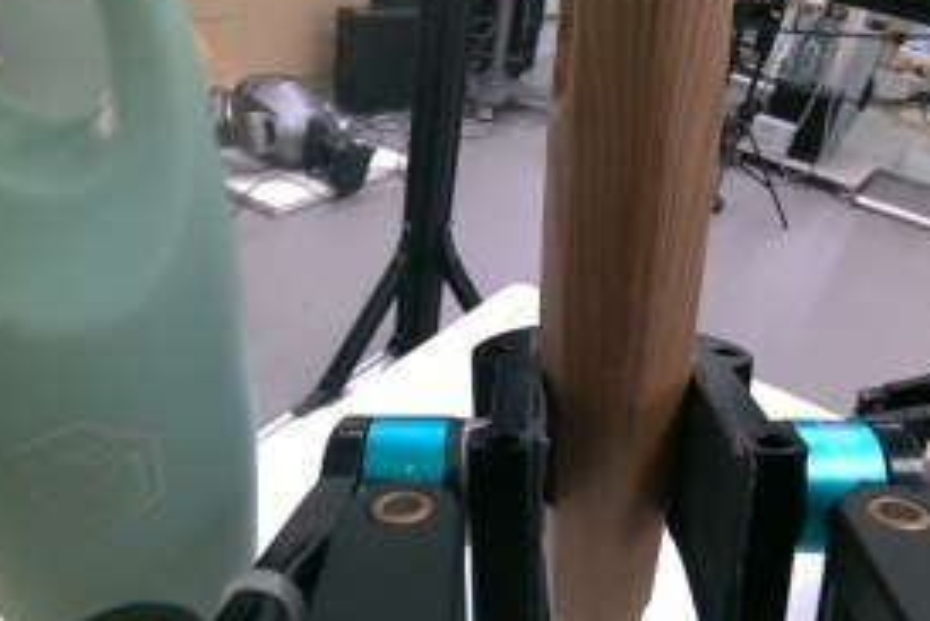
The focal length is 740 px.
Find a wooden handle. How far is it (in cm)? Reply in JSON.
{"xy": [636, 120], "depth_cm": 7.7}
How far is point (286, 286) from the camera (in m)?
2.018
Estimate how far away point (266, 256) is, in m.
2.137
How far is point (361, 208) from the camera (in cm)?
250.3
